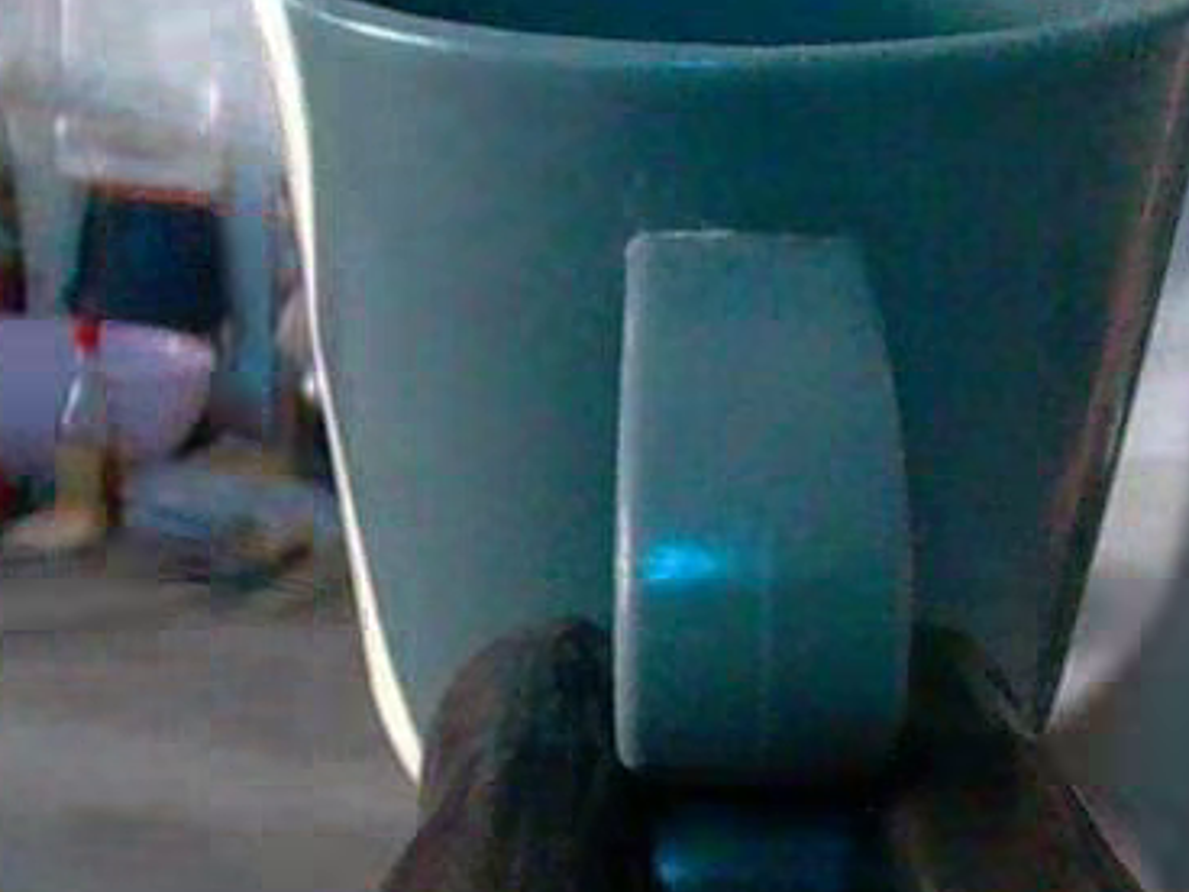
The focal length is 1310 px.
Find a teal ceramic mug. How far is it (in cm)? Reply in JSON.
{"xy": [741, 208], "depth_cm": 8.8}
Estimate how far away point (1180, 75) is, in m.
0.10
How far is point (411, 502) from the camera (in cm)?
11.5
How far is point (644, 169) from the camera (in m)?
0.09
